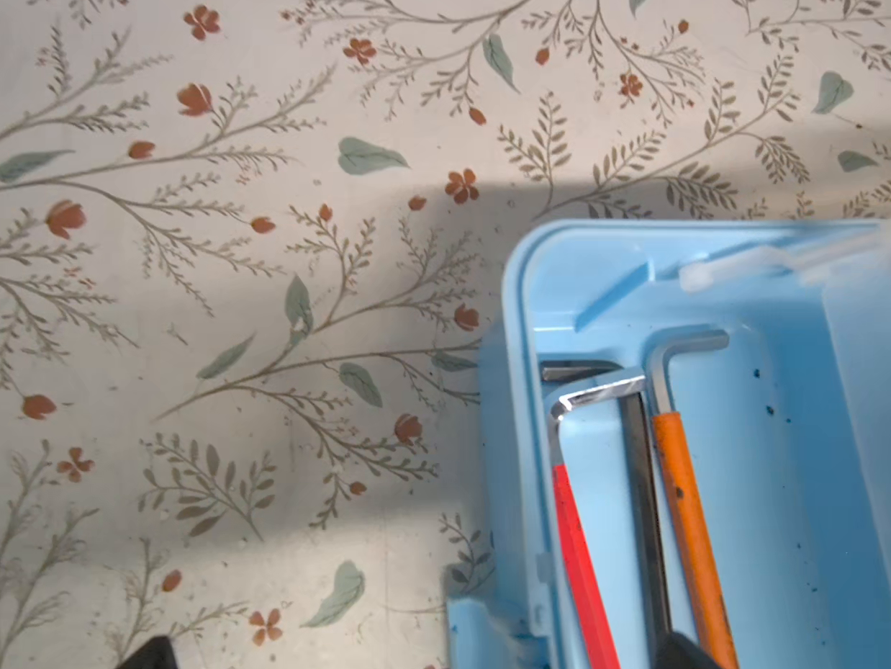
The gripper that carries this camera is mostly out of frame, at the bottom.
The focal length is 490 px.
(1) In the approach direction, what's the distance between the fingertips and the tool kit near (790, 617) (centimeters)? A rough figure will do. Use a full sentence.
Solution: Along the tool axis, the tool kit near (790, 617) sits beyond the tool tip by 8 cm.
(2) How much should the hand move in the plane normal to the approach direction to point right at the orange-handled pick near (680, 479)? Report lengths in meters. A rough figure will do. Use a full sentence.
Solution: Aligning the claw with the orange-handled pick near (680, 479) in the tool frame takes 0.11 m right and 0.04 m down.
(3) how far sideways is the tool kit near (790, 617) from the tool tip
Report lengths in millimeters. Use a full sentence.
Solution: Compared with the fingertips, the tool kit near (790, 617) sits off to the side by 161 mm right.
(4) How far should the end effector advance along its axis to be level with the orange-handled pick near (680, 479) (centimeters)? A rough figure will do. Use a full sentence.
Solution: The approach depth from the fingertips to the orange-handled pick near (680, 479) is about 10 cm.
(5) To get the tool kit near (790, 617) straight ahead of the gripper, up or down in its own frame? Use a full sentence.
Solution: For pointing at the tool kit near (790, 617), the required vertical shift in the gripper's own frame is down.
